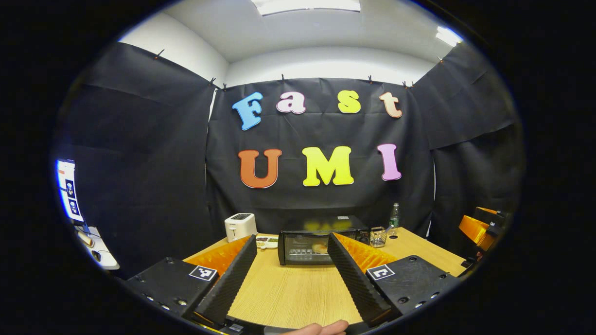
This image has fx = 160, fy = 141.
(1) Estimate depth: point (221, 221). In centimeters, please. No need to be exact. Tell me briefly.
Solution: The range from the camera to point (221, 221) is 96 cm.
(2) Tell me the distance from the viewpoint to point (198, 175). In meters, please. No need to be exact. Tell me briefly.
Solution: The distance between the lens and point (198, 175) is 0.89 m.
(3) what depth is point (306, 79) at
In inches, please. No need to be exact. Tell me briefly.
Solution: Measured from the camera, point (306, 79) is 44 in away.
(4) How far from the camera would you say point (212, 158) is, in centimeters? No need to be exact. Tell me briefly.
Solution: The camera is separated from point (212, 158) by 98 cm.
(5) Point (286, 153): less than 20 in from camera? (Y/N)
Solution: N
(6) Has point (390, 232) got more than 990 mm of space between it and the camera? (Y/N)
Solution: N
